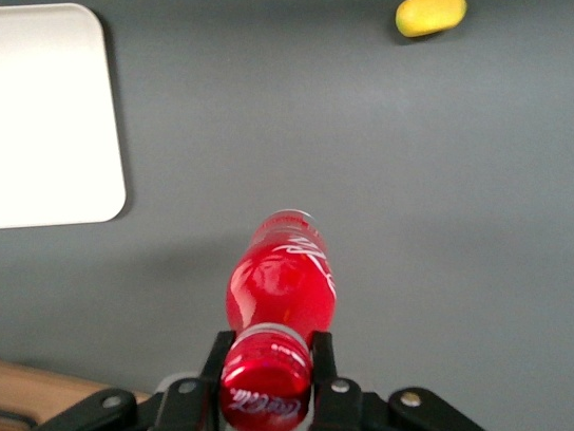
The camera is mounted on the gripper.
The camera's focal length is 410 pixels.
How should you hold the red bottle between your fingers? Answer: Firmly, but without crushing it
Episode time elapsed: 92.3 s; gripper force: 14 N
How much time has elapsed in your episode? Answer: 92.3 s have elapsed in the episode.
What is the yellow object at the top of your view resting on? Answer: A plain grey surface
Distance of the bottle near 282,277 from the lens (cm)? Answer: 17.3
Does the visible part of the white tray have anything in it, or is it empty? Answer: It looks empty
